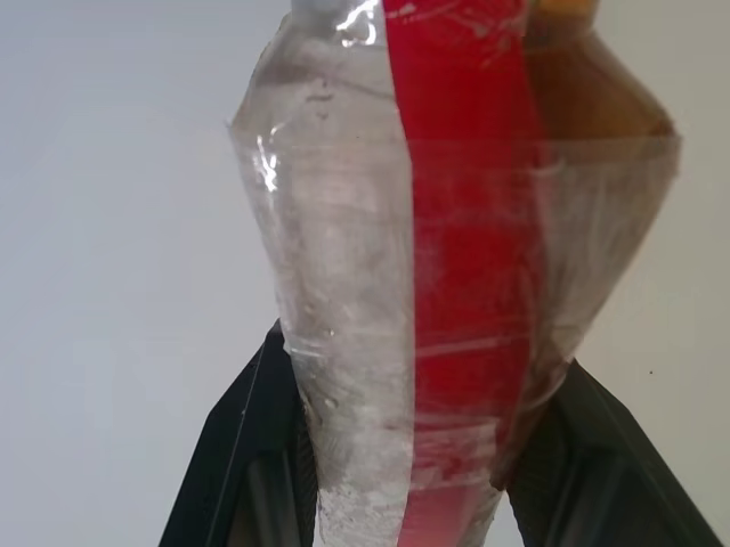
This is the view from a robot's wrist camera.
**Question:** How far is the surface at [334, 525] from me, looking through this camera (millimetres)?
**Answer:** 79 millimeters or so.

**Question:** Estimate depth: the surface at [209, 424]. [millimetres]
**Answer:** Close to 64 millimeters.

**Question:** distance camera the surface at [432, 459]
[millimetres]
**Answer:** The depth is 67 millimeters.

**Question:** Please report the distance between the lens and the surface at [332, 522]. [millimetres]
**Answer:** The surface at [332, 522] sits about 79 millimeters away.

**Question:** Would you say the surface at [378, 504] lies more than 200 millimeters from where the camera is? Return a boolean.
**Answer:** false

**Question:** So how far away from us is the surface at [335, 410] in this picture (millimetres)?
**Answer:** Estimated at 67 millimeters.

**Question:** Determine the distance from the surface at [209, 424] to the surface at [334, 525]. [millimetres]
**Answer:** It's about 32 millimeters.

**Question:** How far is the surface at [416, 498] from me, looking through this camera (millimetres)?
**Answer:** The surface at [416, 498] sits about 71 millimeters away.

